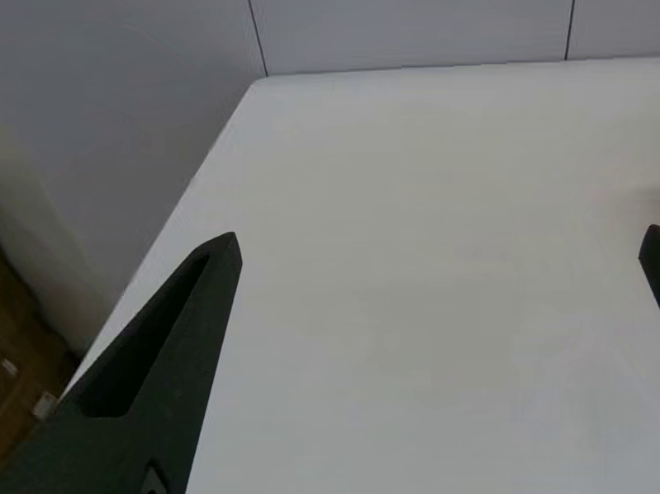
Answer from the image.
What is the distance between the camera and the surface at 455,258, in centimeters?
about 40.7 centimeters
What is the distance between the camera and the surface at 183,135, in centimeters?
about 82.5 centimeters
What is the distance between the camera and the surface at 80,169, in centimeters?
about 89.3 centimeters
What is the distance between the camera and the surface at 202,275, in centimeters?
about 10.6 centimeters
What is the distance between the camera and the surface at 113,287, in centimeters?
about 106.3 centimeters
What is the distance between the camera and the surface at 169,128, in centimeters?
about 81.9 centimeters
